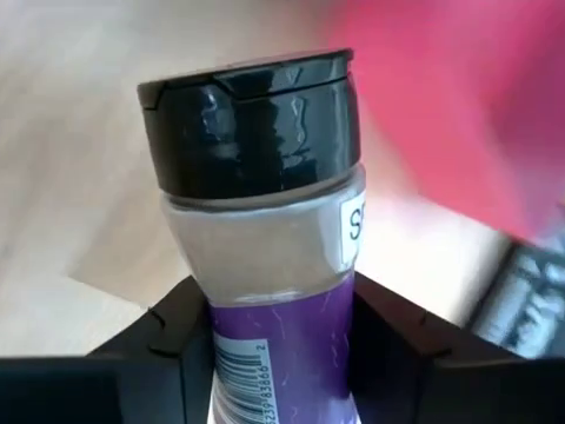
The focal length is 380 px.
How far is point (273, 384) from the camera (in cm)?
7.6
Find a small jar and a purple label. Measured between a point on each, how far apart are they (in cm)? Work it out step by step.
Small jar: pixel (253, 127), depth ~ 6.0 cm
Purple label: pixel (283, 342), depth ~ 7.3 cm
Gap in the image plane ~ 3.9 cm
Depth gap = 7.3 - 6.0 = 1.3 cm
Straight-line distance = sqrt(gap in the image plane**2 + depth gap**2) = sqrt(3.9**2 + 1.3**2) = 4.1 cm
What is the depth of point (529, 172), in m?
0.261
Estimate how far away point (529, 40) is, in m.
0.297
